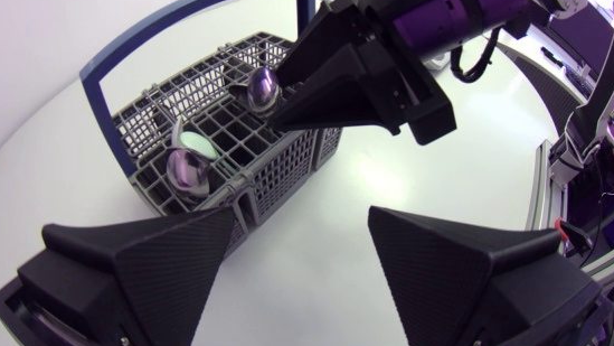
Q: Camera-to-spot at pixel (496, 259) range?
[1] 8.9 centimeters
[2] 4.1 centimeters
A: 2
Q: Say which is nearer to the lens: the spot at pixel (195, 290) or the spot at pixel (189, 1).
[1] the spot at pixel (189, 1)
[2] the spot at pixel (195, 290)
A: 2
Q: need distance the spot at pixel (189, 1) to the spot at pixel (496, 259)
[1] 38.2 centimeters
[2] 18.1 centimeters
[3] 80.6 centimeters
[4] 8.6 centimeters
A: 2
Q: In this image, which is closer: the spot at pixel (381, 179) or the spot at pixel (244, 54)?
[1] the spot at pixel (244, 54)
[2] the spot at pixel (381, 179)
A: 1
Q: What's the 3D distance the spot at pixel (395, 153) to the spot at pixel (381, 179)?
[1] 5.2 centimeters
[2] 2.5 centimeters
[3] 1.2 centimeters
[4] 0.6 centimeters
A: 1
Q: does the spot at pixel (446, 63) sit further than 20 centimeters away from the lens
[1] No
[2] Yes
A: 2
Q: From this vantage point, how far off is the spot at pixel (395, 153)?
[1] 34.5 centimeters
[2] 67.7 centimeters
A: 1
